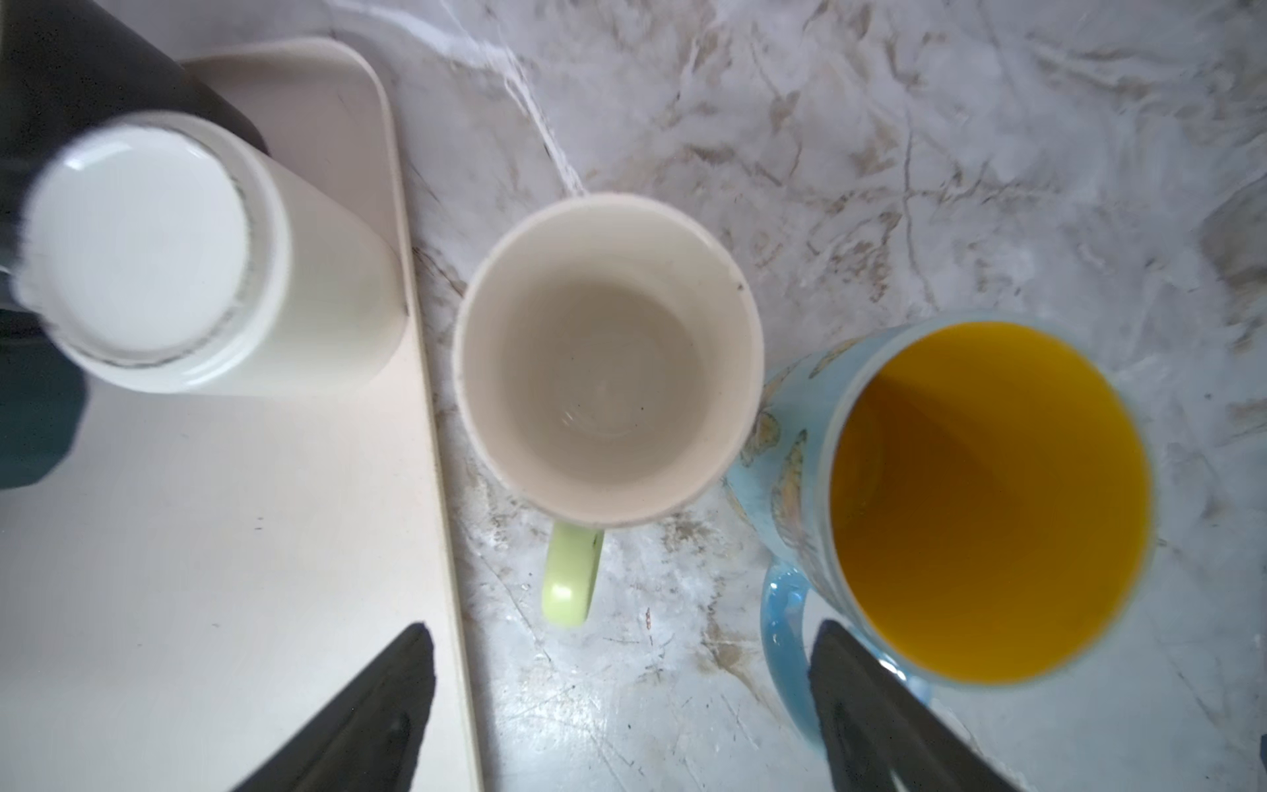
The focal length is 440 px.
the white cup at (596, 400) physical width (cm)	8.0
